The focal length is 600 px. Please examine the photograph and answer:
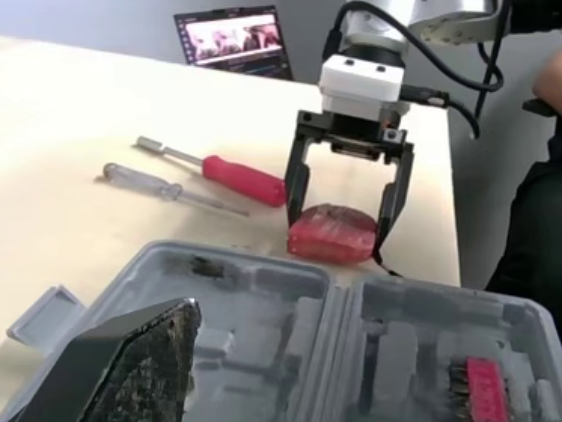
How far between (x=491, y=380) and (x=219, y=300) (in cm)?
14.9

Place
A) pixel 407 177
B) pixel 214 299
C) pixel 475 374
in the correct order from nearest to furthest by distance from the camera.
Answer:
1. pixel 475 374
2. pixel 214 299
3. pixel 407 177

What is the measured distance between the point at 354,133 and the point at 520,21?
142 mm

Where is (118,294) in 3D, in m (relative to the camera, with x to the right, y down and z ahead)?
(-0.083, 0.044, 0.316)

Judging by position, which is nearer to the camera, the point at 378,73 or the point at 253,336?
the point at 253,336

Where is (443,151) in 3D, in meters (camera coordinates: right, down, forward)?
(0.164, -0.060, 0.586)

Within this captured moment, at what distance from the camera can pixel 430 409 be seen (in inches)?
10.35

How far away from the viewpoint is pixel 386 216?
1.266ft

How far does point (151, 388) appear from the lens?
0.081 meters

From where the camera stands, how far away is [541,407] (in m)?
0.260

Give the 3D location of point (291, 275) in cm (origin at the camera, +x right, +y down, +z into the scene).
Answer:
(0.7, 3.7, 34.3)

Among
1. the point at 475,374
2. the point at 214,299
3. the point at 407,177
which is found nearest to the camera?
the point at 475,374

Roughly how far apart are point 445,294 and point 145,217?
0.210 metres

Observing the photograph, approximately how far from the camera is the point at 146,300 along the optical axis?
321 mm

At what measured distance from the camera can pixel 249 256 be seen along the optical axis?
1.161 ft

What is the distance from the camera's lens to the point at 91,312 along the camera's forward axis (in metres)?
0.295

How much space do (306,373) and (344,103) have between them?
18.1 centimetres

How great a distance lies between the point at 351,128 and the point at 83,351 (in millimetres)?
331

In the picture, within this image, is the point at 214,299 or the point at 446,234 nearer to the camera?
the point at 214,299

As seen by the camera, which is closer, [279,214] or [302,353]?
[302,353]

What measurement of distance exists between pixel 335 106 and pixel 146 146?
208mm

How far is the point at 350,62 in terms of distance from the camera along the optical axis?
379mm

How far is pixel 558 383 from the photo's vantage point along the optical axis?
0.269m
